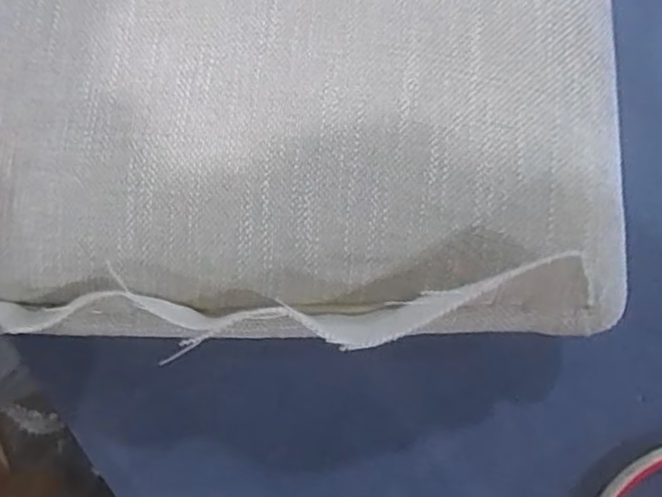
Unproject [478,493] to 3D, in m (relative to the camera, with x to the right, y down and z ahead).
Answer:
(0.066, 0.113, 0.303)

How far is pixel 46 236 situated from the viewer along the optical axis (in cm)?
26.9

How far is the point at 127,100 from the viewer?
0.281 meters

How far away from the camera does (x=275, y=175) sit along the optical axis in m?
0.273

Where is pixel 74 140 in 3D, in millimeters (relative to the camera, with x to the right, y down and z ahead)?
(-113, -47, 277)

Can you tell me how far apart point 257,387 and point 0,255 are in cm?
13.2

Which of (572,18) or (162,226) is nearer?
(162,226)

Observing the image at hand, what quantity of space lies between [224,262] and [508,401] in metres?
0.150

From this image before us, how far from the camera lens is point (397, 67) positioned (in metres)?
0.285

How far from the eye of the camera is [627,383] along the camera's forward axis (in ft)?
1.059

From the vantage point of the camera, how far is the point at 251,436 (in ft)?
1.002

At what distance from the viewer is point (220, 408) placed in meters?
0.307

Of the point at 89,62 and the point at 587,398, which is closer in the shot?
the point at 89,62

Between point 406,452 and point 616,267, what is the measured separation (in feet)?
0.395

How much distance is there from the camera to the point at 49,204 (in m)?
0.271

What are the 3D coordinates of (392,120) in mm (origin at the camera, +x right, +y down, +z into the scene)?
(23, -52, 278)

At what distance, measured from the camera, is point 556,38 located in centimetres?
29.3

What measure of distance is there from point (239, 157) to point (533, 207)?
0.396 ft

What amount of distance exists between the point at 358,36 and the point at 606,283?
0.478ft

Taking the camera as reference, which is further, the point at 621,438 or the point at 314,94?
the point at 621,438

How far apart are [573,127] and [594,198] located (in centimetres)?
3.0
